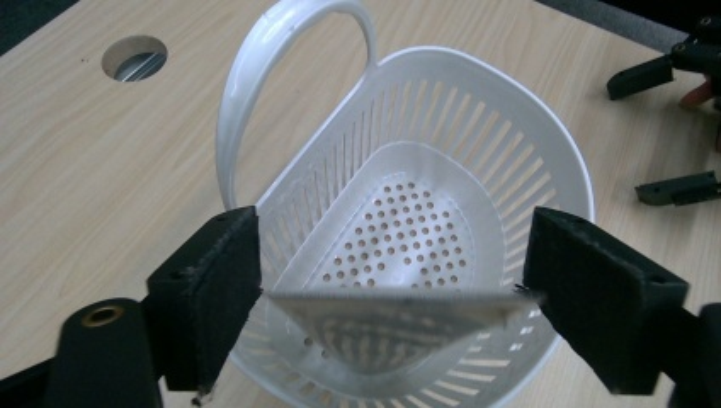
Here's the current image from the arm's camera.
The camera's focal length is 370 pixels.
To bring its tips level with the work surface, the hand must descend 4.7 inches.
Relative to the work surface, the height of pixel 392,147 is 1.2 inches.
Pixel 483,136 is 2.5 inches above the work surface.
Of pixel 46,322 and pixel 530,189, pixel 46,322 is lower.
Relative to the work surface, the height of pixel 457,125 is 2.4 inches.
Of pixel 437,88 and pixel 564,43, pixel 564,43 is lower.
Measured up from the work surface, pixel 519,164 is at 2.8 inches.
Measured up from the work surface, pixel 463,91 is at 3.3 inches.
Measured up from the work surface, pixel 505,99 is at 3.7 inches.
